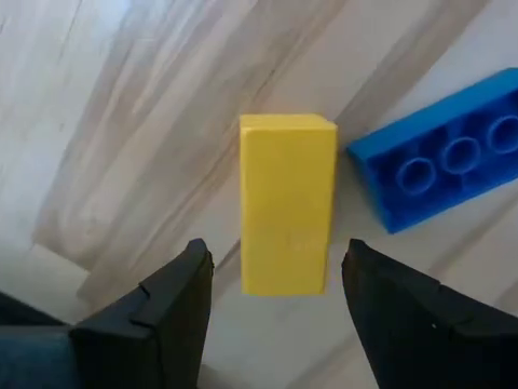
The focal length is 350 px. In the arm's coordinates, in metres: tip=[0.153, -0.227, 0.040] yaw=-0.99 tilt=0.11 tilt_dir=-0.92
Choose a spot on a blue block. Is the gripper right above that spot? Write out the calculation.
Blue block: pixel (457, 151)
Where the gripper would land: (271, 246)
Error right in the picture ≈ 0.061 m
Error up in the picture ≈ 0.031 m
Picture right, in the arm's axes = (cos(yaw), sin(yaw)) = (cos(-0.99), sin(-0.99)) = (0.549, -0.836)
Picture up, in the arm's axes = (-sin(yaw), cos(yaw)) = (0.836, 0.549)
Move = error right × picture right + error up × picture up = 0.061 × (0.549, -0.836) + 0.031 × (0.836, 0.549) = (0.059, -0.034) m
Goal = tip + move = (0.153, -0.227) + (0.059, -0.034) = (0.212, -0.261) m
Length of the move = √(0.059² + (-0.034)²) = 0.068 m
Lined up (within 0.02 m)? 0.068 ≥ 0.02, so no
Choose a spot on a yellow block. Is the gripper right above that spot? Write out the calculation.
Yellow block: pixel (287, 203)
Where the gripper would land: (271, 246)
Error right in the picture ≈ 0.004 m
Error up in the picture ≈ 0.015 m
Picture right, in the arm's axes = (cos(yaw), sin(yaw)) = (cos(-0.99), sin(-0.99)) = (0.549, -0.836)
Picture up, in the arm's axes = (-sin(yaw), cos(yaw)) = (0.836, 0.549)
Move = error right × picture right + error up × picture up = 0.004 × (0.549, -0.836) + 0.015 × (0.836, 0.549) = (0.015, 0.005) m
Goal = tip + move = (0.153, -0.227) + (0.015, 0.005) = (0.168, -0.222) m
Length of the move = √(0.015² + 0.005²) = 0.016 m
Lined up (within 0.02 m)? 0.016 < 0.02, so yes
